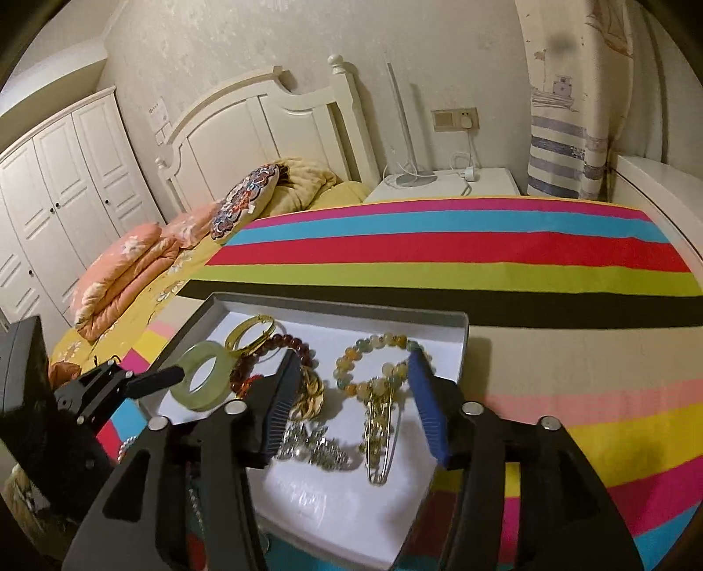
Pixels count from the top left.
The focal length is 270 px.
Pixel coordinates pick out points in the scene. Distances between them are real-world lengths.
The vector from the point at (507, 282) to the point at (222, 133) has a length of 150.4 centimeters.
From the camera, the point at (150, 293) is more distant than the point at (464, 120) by 13.9 centimeters.
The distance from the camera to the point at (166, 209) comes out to 188.1 centimeters.
